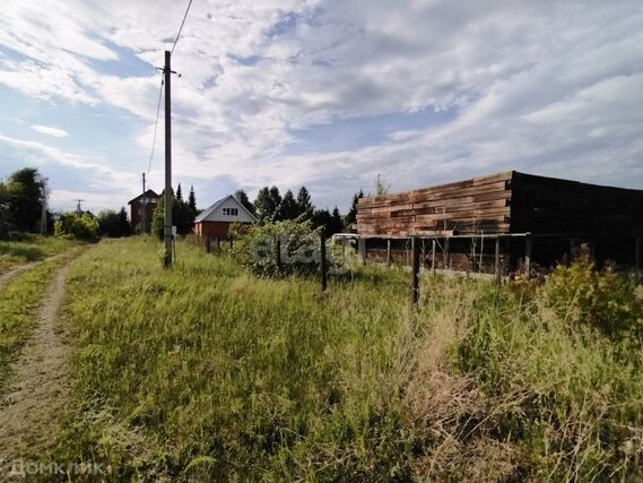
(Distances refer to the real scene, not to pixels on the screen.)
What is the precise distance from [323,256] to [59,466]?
6.19 m

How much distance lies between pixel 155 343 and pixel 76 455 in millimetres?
2182

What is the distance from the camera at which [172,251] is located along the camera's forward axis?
13.0 meters

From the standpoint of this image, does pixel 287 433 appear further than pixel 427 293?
No

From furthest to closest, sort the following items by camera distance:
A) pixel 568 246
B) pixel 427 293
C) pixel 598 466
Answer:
pixel 568 246 → pixel 427 293 → pixel 598 466

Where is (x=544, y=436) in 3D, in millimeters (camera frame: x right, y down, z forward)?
(1706, 1495, 2904)

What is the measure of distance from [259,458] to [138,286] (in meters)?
6.67

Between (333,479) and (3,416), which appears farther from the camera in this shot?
(3,416)

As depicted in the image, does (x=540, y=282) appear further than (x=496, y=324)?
Yes

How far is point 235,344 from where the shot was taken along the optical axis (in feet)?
16.2

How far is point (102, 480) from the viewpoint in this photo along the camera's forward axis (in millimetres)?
2649

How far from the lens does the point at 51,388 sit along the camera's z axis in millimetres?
3894

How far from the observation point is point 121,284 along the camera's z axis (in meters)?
8.90

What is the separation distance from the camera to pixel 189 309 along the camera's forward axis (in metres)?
6.45

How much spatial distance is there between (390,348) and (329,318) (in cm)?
179

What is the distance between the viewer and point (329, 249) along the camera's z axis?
11.9m

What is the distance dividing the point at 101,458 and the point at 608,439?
156 inches

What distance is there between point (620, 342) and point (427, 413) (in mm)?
2507

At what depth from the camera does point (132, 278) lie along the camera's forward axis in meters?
9.58

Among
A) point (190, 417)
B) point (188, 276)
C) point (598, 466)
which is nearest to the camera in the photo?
point (598, 466)

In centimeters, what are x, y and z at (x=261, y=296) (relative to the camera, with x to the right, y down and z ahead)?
(-117, 108, 714)

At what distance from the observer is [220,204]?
156 feet

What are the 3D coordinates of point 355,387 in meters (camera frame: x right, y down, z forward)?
(0.32, 1.38, 3.51)
